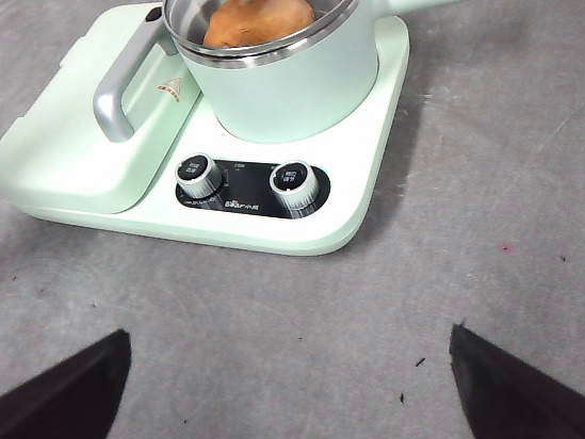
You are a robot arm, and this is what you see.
Looking at point (x=118, y=48) and the potato at (x=257, y=18), the camera sits closer to the potato at (x=257, y=18).
Point (x=408, y=148) is at a depth of 0.430 m.
The potato at (x=257, y=18) and the steamer at (x=292, y=76) are 0.054 m apart.
From the lens, the steamer at (x=292, y=76) is about 0.345 m away.
Taking depth into account, point (x=118, y=48) and point (x=408, y=148) are 0.307 m apart.
Point (x=485, y=72) lies at roughly 0.455 m from the camera.
